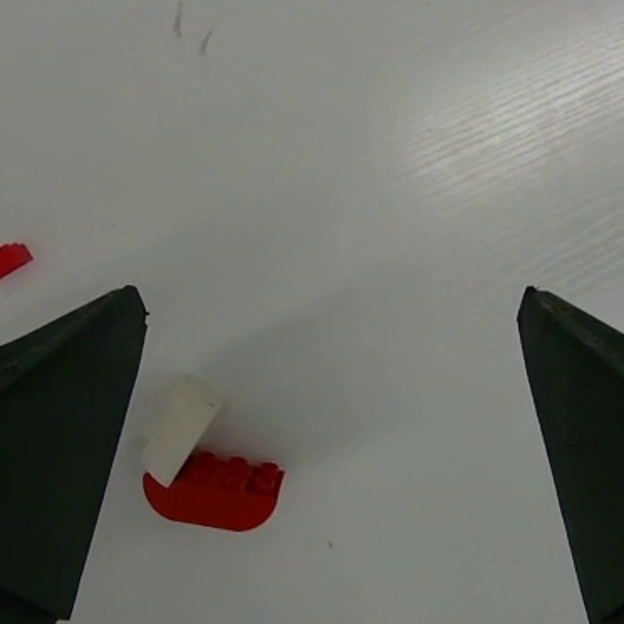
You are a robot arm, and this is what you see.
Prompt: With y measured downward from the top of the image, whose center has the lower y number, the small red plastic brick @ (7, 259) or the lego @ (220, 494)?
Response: The small red plastic brick.

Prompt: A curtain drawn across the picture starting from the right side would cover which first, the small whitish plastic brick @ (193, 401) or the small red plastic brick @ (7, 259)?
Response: The small whitish plastic brick.

